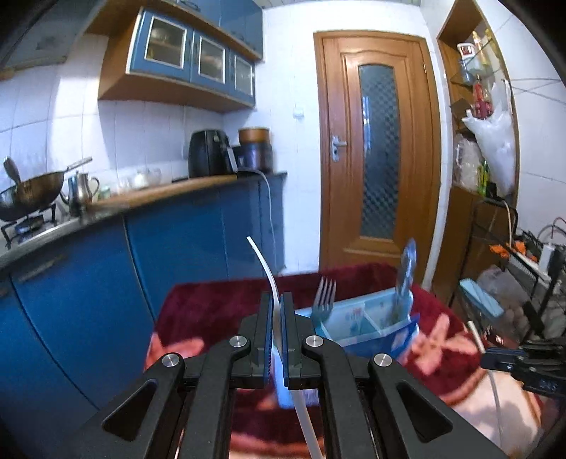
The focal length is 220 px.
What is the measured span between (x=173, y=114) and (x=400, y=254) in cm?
186.2

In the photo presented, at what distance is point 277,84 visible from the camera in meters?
1.35

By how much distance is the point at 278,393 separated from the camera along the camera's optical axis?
0.22 metres

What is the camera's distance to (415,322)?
201mm

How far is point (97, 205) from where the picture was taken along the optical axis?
1.856 ft

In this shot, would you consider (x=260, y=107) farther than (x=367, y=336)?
Yes

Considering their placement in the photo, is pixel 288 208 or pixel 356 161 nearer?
pixel 356 161

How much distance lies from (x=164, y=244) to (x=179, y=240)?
3.00 inches

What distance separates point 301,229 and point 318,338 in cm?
163.5

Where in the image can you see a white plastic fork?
(264, 263)

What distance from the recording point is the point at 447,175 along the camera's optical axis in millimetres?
1118

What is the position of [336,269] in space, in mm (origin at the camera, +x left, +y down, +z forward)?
(-151, 73, 552)

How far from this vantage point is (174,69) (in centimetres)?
70.1

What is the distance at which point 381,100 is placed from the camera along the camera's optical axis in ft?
3.78

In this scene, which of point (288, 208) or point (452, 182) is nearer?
point (452, 182)

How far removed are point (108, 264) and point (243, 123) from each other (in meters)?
1.50

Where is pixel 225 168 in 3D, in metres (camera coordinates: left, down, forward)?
(0.307, -0.423, 1.187)

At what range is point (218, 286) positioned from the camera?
49.5 centimetres
